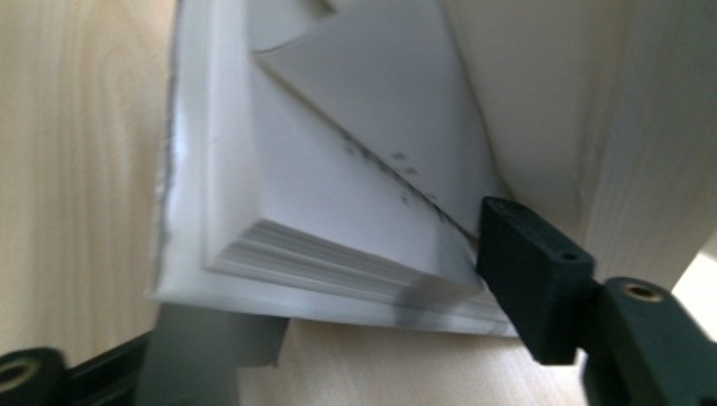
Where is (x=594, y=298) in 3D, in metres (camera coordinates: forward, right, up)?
(0.071, 0.046, -0.019)

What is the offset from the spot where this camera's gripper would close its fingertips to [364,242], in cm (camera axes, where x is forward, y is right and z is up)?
(-4.4, -0.8, -0.1)

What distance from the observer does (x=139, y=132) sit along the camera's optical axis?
14.5cm

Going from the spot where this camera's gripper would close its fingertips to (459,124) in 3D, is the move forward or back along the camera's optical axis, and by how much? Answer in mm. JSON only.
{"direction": "back", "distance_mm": 27}

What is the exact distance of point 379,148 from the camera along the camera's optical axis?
7.8 cm

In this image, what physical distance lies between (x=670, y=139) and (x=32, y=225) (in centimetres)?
17.4

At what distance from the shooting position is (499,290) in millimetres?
92

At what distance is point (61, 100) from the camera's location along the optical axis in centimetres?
13.6

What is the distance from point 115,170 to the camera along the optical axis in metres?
0.133

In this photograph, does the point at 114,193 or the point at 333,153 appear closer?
the point at 333,153

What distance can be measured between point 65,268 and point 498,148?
130 mm

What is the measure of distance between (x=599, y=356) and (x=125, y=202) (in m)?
0.143

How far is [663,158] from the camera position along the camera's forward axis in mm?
86

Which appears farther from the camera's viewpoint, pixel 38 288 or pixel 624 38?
pixel 38 288

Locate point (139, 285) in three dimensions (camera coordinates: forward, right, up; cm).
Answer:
(11.8, -7.0, -2.7)

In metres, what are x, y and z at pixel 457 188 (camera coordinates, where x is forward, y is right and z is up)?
(0.094, 0.026, 0.004)

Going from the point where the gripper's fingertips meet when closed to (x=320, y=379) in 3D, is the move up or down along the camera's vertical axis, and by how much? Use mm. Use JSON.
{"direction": "down", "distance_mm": 56}

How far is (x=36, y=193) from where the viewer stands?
4.60 inches

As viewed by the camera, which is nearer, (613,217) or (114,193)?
(613,217)

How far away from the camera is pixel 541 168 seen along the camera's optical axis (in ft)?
0.307

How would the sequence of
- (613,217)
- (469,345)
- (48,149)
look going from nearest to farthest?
(613,217) → (48,149) → (469,345)

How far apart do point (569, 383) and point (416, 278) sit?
16.0 cm

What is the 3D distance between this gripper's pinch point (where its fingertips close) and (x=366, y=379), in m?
0.065

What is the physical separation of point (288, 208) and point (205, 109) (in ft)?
0.078

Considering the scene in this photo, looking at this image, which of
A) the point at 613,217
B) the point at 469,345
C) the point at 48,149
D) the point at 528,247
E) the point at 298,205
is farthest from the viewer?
the point at 469,345

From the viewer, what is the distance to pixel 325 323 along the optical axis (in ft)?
0.463

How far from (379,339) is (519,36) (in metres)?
0.119
